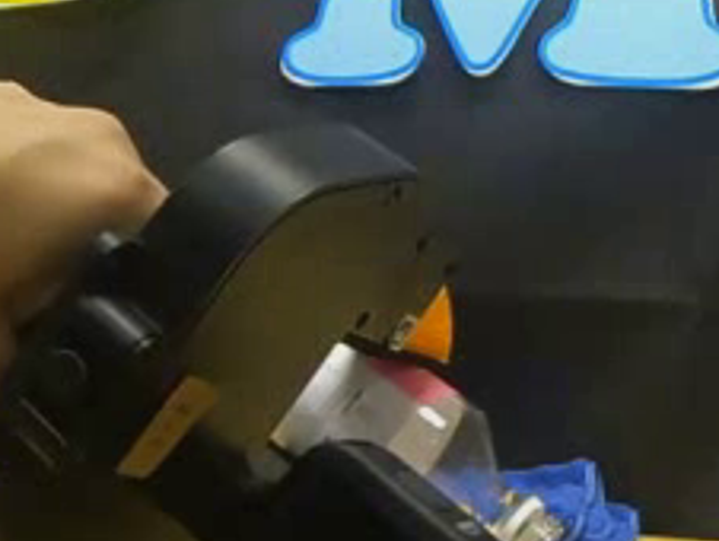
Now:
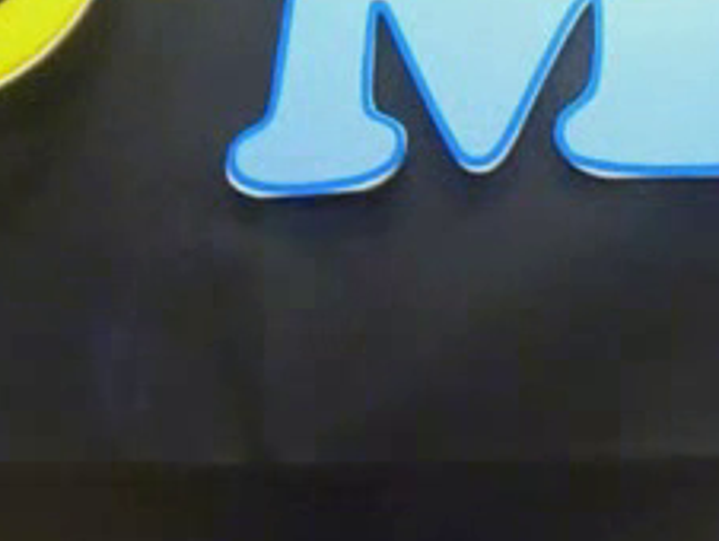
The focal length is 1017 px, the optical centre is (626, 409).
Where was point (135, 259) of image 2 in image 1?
[199, 130]
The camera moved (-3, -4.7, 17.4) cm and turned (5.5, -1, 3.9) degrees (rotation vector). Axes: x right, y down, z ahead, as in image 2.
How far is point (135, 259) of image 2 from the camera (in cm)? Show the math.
Match in image 1: (199, 130)
Lens distortion: too large to triangulate
Estimated depth ≈ 59.2 cm
